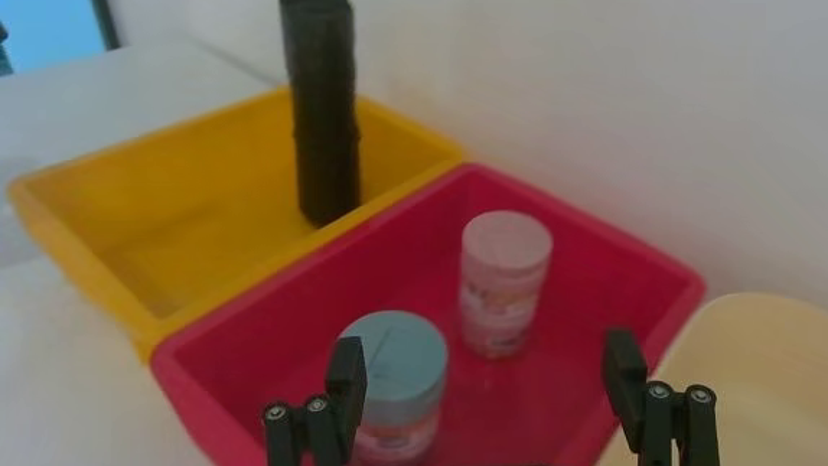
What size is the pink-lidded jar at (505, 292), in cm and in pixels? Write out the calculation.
Real size ≈ 8.6 cm
Endpoints: (504, 356), (508, 211)
Size in the image = √((508 - 504)² + (356 - 211)²) = 145 px
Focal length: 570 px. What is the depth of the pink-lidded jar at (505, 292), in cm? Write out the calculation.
Depth = focal length × real size / size in the image = 570 × 8.6 / 145 = 33.8 cm
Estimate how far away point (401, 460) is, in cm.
25.6
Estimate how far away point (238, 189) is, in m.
0.45
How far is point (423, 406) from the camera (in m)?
0.24
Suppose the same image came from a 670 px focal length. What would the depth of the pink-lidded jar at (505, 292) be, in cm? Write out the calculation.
Depth = focal length × real size / size in the image = 670 × 8.6 / 145 = 39.7 cm
